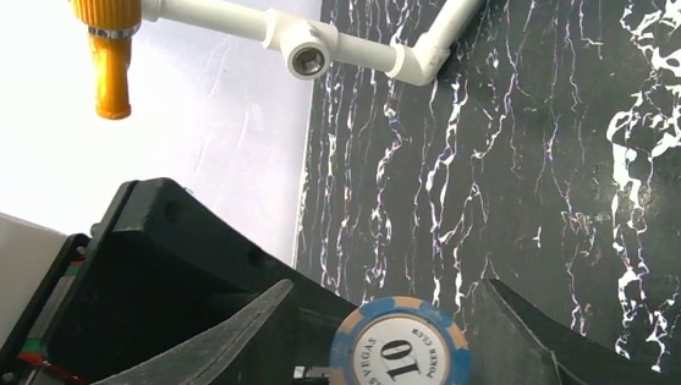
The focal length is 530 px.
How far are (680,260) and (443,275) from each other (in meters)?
0.230

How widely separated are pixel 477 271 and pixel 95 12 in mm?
329

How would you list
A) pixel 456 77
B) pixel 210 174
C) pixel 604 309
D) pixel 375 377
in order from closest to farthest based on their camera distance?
pixel 375 377, pixel 604 309, pixel 456 77, pixel 210 174

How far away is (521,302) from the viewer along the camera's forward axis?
0.111 meters

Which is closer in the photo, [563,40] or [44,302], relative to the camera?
[44,302]

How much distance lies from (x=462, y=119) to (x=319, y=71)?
0.451 ft

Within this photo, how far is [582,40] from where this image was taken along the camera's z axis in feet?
1.214

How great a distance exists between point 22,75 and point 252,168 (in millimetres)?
342

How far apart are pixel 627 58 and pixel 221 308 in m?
0.300

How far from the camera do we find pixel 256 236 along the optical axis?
0.911m

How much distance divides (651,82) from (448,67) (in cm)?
23.2

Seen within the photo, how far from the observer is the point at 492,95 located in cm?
45.3

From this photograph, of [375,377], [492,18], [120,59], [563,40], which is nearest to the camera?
[375,377]

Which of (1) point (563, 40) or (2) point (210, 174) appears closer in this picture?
(1) point (563, 40)

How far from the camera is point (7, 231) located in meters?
0.156

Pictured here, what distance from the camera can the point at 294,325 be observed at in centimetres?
14.0

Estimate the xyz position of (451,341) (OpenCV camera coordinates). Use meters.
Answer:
(0.032, 0.043, 0.147)

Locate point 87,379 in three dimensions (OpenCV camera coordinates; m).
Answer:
(-0.070, 0.052, 0.152)

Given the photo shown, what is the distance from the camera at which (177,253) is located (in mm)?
167

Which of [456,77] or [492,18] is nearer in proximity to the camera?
[492,18]

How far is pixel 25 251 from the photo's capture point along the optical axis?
0.520ft

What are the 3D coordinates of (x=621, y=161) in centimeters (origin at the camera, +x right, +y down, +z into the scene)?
(18.2, -2.0, 32.6)

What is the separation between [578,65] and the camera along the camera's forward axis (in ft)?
1.214
